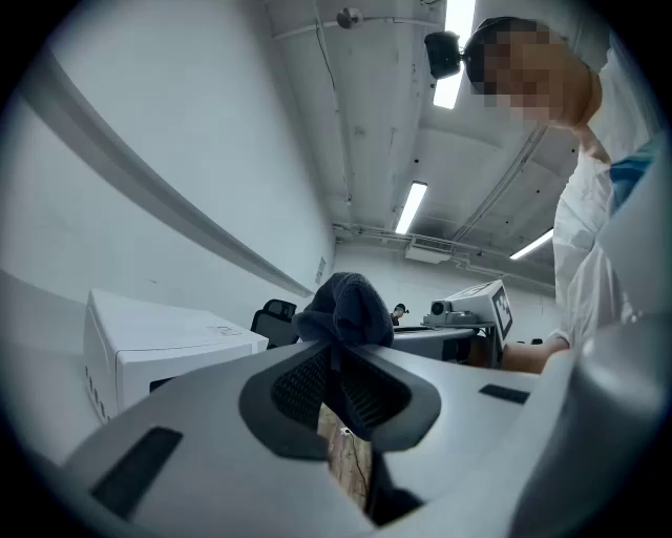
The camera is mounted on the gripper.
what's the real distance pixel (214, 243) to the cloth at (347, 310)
It comes to 137.0cm.
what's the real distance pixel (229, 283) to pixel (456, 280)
It comes to 452.6cm.
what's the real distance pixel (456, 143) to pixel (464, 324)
It comes to 261.8cm.
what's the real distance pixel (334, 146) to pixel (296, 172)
It comes to 68.6cm.
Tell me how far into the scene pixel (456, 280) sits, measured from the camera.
Around 343.2cm.
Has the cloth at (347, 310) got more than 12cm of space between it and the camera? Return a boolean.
false
